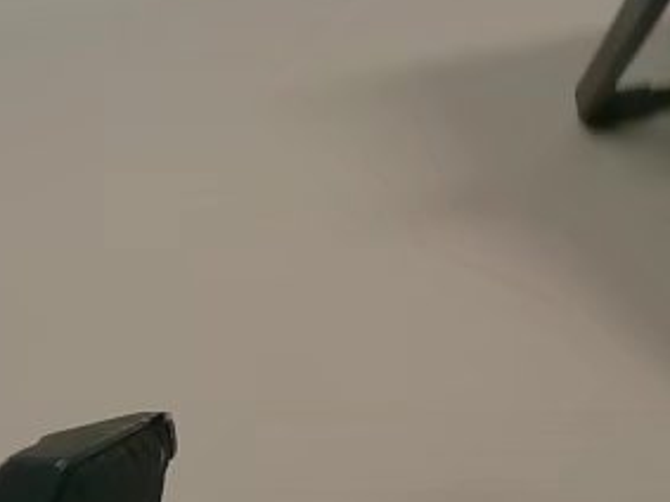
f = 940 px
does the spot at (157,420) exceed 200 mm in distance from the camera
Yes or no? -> No
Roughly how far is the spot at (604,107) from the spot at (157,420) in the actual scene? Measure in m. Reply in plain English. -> The segment joining the spot at (604,107) and the spot at (157,420) has a length of 0.209 m.
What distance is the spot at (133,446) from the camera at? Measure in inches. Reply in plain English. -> The z-distance from the camera to the spot at (133,446) is 3.6 in.
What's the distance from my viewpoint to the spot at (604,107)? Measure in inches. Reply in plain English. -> Measured from the camera, the spot at (604,107) is 10.8 in away.
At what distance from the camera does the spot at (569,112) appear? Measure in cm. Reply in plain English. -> The estimated depth of the spot at (569,112) from the camera is 28.3 cm.
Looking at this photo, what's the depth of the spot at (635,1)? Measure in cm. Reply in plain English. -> The depth of the spot at (635,1) is 22.7 cm.
